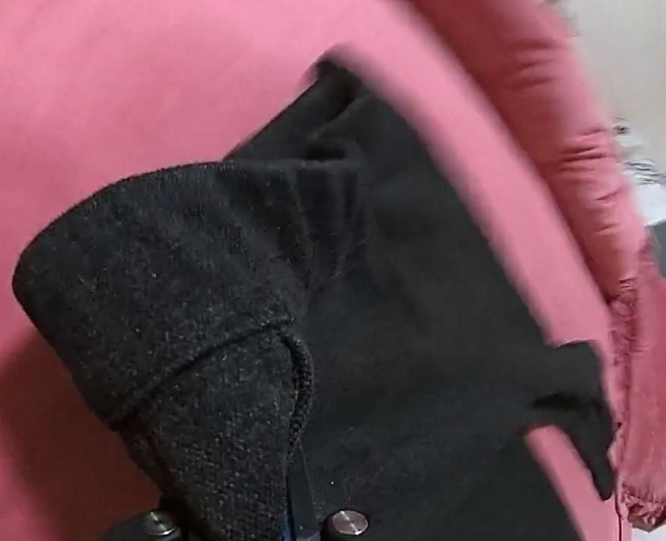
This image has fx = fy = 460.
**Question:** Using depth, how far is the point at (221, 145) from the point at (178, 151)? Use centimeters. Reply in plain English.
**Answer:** The distance of the point at (221, 145) from the point at (178, 151) is about 2.9 centimeters.

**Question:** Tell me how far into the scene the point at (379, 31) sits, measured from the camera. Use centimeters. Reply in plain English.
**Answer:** The camera sees the point at (379, 31) at a depth of 49.5 centimeters.

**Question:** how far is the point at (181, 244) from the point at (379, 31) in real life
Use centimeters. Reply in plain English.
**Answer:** The segment joining the point at (379, 31) and the point at (181, 244) has a length of 49.3 centimeters.

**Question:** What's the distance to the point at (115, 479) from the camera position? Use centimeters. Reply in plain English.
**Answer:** The point at (115, 479) lies at roughly 13.3 centimeters from the camera.

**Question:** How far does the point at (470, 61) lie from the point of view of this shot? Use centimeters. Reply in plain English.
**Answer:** Relative to the camera, the point at (470, 61) sits at a depth of 69.3 centimeters.

